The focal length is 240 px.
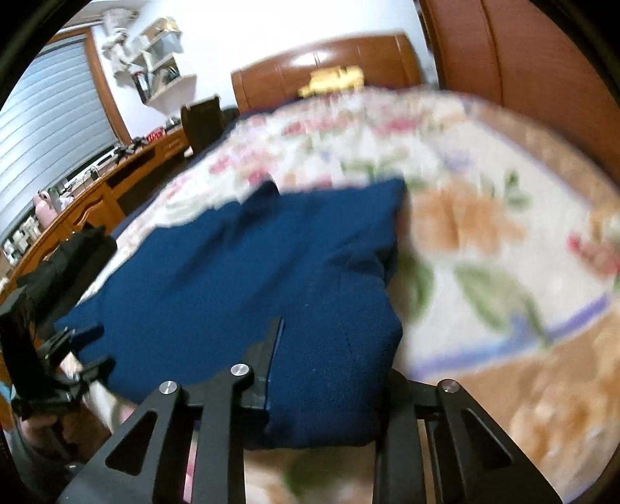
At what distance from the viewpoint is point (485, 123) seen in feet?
1.15

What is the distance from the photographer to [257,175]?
20.42 inches

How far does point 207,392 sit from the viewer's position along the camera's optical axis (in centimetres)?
6.6

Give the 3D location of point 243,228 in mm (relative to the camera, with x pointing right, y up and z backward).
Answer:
(-79, 43, -289)

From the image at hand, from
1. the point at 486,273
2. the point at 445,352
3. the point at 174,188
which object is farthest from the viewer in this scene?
the point at 174,188

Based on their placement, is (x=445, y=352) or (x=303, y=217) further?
(x=303, y=217)

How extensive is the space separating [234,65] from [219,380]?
2156mm

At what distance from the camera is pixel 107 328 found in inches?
9.18

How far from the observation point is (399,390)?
0.232ft

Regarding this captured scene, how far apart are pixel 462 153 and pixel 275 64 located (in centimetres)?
169.7

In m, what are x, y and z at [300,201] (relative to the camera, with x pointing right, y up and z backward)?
(-0.009, 0.075, -0.292)

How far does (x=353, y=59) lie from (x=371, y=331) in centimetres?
180.4

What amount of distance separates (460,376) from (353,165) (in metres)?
0.37

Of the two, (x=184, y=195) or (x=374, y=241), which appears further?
(x=184, y=195)

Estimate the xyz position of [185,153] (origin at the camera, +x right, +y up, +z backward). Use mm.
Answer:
(-906, 810, -1492)

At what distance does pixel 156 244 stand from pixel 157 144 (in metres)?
1.48

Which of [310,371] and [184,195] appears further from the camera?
[184,195]

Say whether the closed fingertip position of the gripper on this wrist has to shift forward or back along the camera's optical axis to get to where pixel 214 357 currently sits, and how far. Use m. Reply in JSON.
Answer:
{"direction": "forward", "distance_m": 0.041}

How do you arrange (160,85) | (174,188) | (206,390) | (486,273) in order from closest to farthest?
(206,390)
(486,273)
(174,188)
(160,85)

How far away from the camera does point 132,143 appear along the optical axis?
1.34 meters

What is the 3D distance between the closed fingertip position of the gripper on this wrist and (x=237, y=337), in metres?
0.08

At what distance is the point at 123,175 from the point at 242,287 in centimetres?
153.9

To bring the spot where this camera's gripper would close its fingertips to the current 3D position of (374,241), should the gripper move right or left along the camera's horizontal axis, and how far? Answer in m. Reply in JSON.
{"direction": "right", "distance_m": 0.051}

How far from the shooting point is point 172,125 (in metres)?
1.70

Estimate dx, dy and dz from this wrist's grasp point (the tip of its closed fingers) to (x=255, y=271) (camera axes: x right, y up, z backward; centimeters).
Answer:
(-5.1, 2.9, -9.8)

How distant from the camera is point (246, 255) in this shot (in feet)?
0.83

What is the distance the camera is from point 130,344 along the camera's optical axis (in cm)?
20.4
